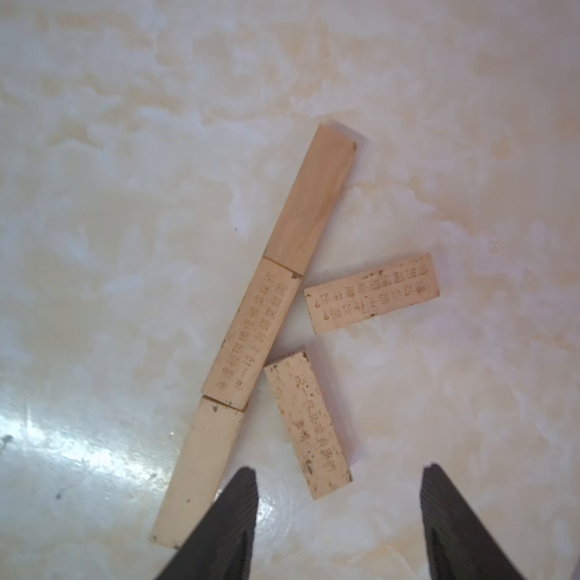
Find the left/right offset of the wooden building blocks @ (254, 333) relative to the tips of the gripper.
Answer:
44 millimeters left
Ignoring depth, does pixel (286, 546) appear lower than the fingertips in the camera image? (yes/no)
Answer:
yes
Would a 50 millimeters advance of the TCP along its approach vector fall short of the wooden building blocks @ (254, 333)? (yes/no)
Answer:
yes
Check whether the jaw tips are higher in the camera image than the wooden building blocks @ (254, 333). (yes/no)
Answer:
no
